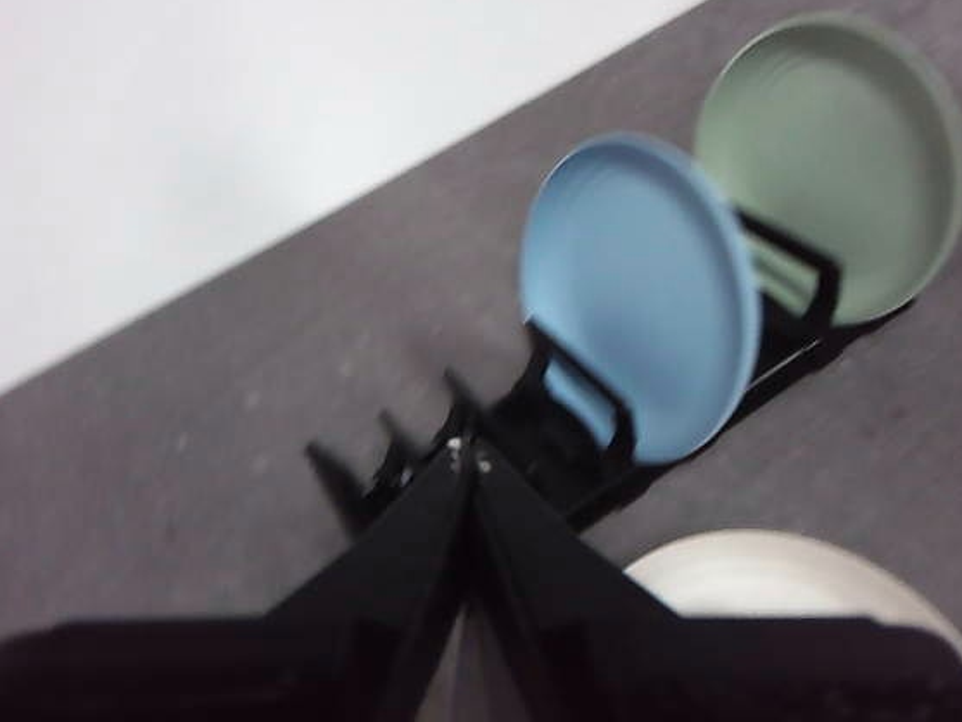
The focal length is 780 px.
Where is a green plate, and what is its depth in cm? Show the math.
Position in the image: (833, 133)
Edge pixels: (751, 41), (943, 261)
Size in pixels = sqrt((943 - 751)**2 + (261 - 41)**2) = 292 px
Actual size ~ 18.8 cm
Depth = focal length * actual size / size in pixels = 780 * 18.8 / 292 = 50.2 cm
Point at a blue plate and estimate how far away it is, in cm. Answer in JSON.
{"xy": [638, 277], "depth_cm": 50.4}
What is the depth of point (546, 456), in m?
0.522
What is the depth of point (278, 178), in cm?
78.6
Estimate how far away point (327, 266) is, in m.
0.767
